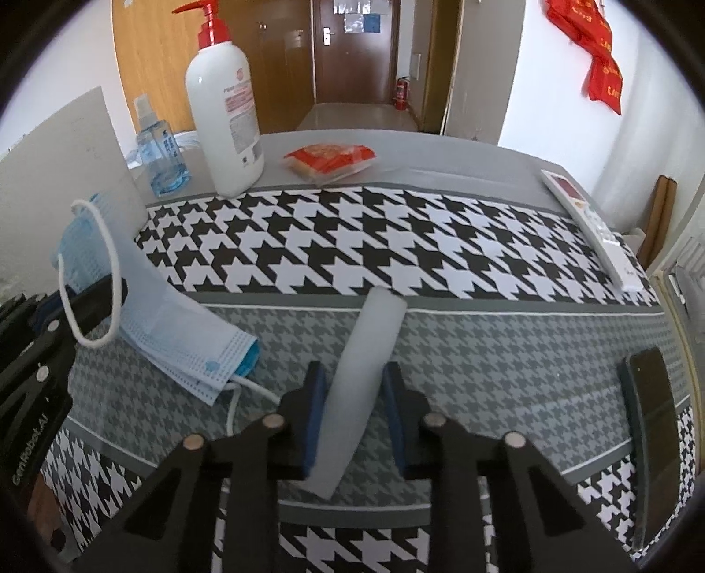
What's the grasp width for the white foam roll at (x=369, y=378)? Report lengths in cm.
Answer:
Approx. 2 cm
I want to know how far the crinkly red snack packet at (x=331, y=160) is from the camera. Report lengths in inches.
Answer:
Approx. 8 in
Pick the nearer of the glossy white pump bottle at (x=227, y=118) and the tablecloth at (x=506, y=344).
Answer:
The tablecloth
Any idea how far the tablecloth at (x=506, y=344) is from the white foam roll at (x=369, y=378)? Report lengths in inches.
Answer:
Approx. 3 in
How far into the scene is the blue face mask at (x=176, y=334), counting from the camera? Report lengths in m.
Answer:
Approx. 0.12 m
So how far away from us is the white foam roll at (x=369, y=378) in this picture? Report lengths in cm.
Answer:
Approx. 12 cm
